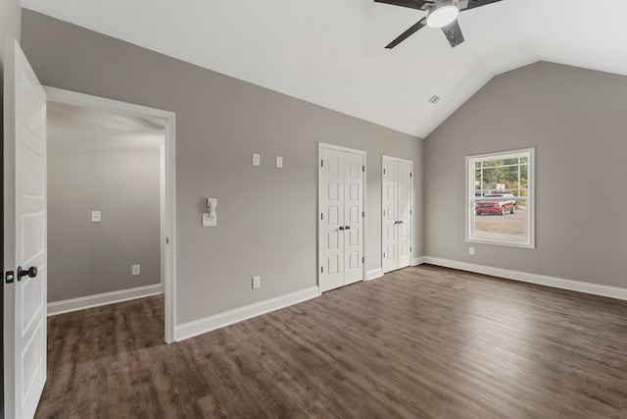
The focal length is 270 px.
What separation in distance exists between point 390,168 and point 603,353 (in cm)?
356

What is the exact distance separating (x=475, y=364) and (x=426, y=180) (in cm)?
426

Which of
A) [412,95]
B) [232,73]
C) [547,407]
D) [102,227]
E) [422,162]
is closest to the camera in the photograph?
[547,407]

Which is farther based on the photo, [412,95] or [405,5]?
[412,95]

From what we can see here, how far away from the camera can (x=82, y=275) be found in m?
3.33

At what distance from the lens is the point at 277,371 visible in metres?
2.10

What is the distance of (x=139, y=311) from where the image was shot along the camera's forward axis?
327 cm

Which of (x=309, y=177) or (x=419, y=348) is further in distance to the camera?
(x=309, y=177)

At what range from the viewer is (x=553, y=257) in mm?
4207

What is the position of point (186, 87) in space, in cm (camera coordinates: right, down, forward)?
(-127, -122, 266)

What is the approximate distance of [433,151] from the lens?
18.5 feet

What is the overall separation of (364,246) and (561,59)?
3990 mm

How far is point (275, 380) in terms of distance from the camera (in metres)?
1.99

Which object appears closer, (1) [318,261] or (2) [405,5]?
(2) [405,5]

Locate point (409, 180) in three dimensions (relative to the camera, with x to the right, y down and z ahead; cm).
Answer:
(197, -61, 547)

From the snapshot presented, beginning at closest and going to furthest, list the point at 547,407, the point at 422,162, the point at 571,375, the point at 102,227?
the point at 547,407, the point at 571,375, the point at 102,227, the point at 422,162

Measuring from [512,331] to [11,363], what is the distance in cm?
384

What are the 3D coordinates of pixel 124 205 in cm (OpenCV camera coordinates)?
(-261, -5, 368)

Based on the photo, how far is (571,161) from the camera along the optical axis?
402 cm

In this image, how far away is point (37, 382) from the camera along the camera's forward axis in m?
1.72

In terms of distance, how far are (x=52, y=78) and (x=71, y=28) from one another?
44 cm

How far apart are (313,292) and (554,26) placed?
4.42 metres

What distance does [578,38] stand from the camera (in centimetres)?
315
